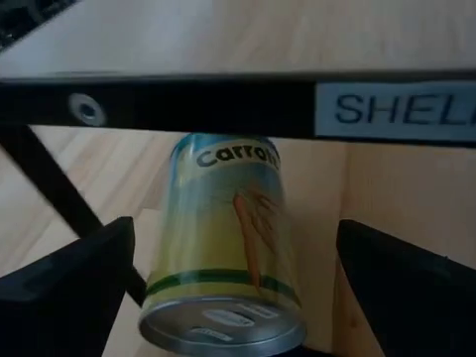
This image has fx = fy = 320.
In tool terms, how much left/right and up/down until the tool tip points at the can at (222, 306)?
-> 8 mm to the left / 9 mm down
